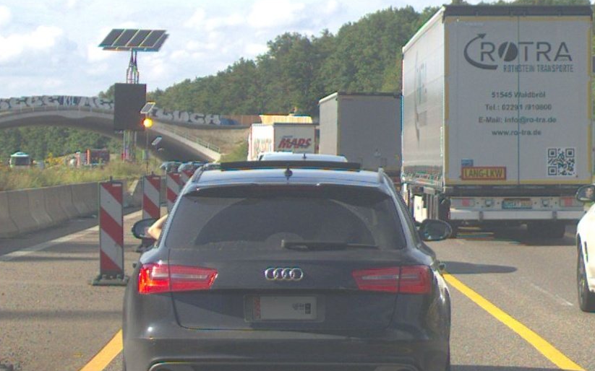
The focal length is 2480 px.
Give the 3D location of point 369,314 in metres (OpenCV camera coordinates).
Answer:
(0.38, 0.68, 13.05)

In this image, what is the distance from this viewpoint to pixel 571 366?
18064 millimetres

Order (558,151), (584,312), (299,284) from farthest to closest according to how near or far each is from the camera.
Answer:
(558,151), (584,312), (299,284)

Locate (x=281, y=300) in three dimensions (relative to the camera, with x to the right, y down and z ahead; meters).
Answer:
(-0.08, 0.60, 13.02)

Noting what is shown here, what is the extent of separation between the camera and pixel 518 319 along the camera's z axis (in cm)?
2329

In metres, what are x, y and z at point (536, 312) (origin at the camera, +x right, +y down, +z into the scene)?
(2.35, 1.24, 24.42)

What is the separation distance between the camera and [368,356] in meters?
13.0

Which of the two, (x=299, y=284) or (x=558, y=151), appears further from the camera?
(x=558, y=151)

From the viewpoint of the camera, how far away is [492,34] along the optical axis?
138ft

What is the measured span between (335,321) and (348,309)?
0.15 m

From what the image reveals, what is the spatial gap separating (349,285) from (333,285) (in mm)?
87

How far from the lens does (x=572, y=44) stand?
42043 millimetres

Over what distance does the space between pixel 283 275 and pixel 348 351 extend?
1.73ft

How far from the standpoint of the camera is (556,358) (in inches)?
739

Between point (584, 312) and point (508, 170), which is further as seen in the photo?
point (508, 170)

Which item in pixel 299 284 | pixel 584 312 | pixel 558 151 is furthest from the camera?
pixel 558 151

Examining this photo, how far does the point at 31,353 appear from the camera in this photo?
18.6 metres

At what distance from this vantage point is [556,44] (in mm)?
42093

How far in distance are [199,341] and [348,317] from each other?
0.80 m

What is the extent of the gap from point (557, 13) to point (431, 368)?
2906 centimetres

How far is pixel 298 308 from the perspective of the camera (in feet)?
42.4

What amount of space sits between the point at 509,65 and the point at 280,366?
29515 millimetres
